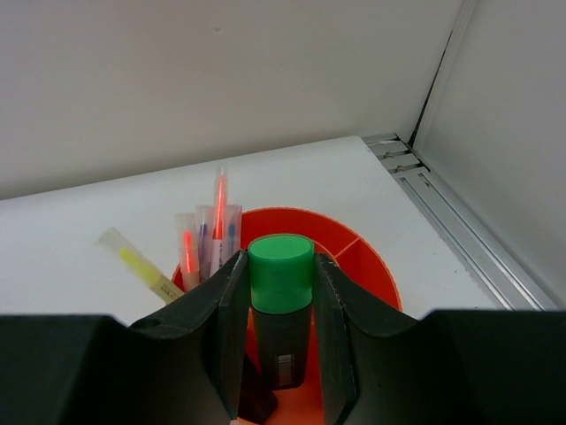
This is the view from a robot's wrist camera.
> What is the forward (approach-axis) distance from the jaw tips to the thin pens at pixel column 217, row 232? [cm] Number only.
5.4
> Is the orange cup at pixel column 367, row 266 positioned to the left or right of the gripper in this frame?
right
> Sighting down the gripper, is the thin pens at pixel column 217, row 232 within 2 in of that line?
no
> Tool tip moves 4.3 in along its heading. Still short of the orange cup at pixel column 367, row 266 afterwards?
no
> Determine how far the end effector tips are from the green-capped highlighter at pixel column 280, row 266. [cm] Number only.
2.0
